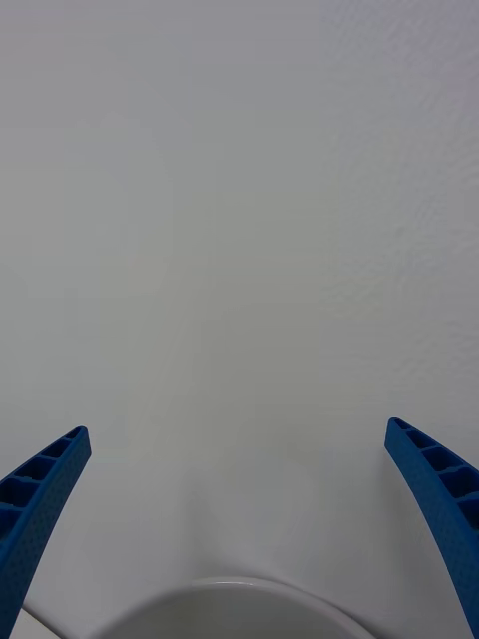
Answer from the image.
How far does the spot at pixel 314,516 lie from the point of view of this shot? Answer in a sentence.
The range from the camera to the spot at pixel 314,516 is 18.2 cm.

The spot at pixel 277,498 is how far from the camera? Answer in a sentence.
The range from the camera to the spot at pixel 277,498 is 18.8 cm.

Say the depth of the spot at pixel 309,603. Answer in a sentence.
The distance between the lens and the spot at pixel 309,603 is 19.4 cm.

